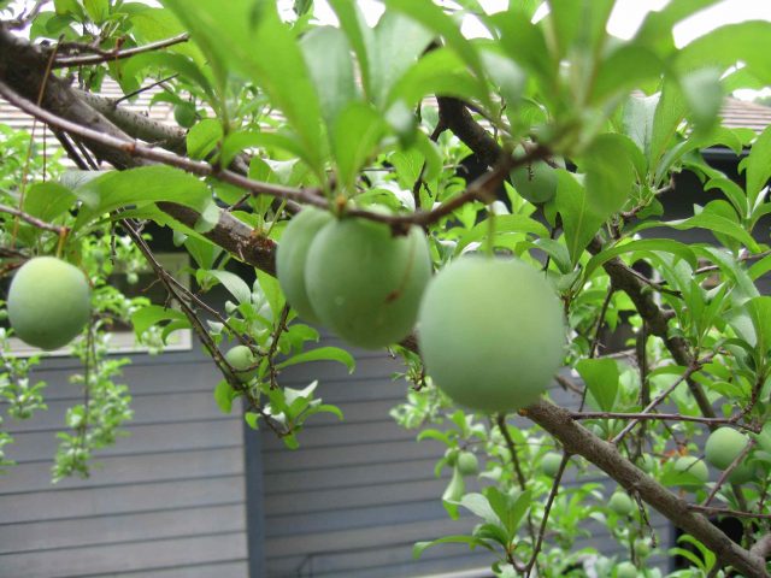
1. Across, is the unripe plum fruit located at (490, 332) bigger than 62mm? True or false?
false
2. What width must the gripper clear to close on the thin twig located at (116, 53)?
about 4mm
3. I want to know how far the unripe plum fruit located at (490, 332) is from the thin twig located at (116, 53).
about 224mm
